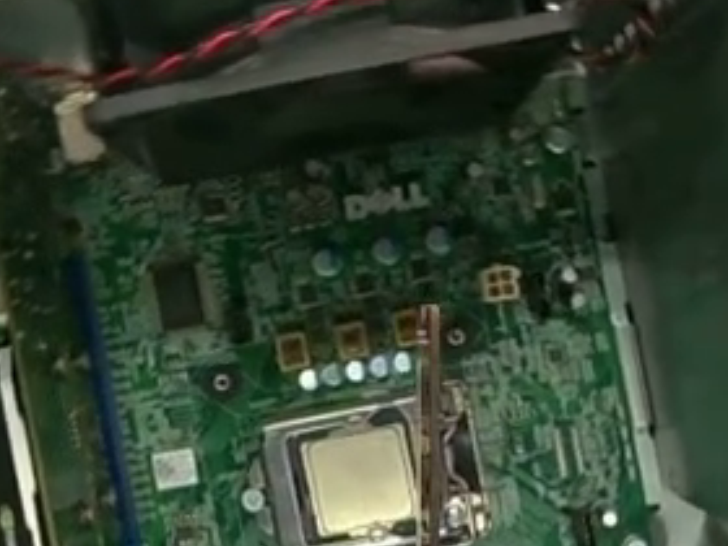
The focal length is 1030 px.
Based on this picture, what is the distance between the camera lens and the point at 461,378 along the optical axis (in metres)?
0.33

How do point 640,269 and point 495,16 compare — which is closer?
point 495,16

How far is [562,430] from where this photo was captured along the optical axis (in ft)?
1.07

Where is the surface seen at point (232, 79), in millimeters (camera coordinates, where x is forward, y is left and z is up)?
(184, 23, 34)

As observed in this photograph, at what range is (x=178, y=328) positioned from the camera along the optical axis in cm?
32.4

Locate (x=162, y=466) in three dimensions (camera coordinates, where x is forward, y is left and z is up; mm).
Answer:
(324, 64, -61)

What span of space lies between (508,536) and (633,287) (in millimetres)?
89

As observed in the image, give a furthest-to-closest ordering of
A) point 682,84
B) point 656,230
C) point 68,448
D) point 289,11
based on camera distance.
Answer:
point 656,230 → point 68,448 → point 682,84 → point 289,11

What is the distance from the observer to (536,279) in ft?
1.07

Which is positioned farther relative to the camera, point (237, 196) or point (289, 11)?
point (237, 196)

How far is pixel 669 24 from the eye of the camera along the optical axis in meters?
0.25

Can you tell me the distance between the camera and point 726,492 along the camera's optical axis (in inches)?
10.71

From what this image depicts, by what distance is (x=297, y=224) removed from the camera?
1.075 feet

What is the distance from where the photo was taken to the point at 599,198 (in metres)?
0.34

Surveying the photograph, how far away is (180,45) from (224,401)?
0.16 m

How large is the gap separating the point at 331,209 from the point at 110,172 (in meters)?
0.07

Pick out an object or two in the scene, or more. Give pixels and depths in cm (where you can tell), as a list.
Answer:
- processor (357, 487): 31.9 cm
- ram (432, 466)

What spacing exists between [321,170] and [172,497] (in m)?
0.11
